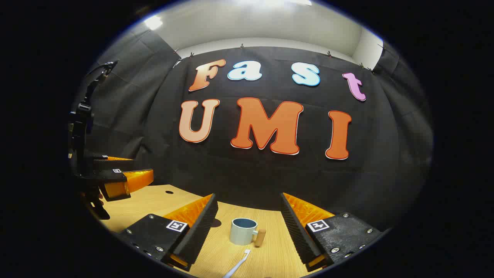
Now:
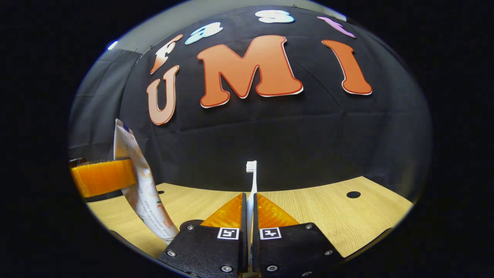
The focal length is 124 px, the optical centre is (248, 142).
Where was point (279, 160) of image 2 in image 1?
[268, 191]
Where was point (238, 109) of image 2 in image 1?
[254, 153]
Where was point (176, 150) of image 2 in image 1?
[196, 165]
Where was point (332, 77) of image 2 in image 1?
[322, 145]
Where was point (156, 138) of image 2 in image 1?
[177, 148]
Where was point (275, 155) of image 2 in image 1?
[267, 187]
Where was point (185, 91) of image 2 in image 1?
[220, 126]
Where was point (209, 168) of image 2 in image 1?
[219, 185]
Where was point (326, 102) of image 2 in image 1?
[309, 162]
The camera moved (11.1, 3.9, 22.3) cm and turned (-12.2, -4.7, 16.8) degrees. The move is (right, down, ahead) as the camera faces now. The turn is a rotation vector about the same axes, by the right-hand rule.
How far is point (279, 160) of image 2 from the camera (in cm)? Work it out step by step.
Same point in image 1: (268, 191)
Lens distortion: too large to triangulate
Depth ≈ 40.0 cm
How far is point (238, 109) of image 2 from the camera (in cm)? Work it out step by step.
Same point in image 1: (254, 153)
Lens distortion: too large to triangulate
Depth ≈ 39.0 cm
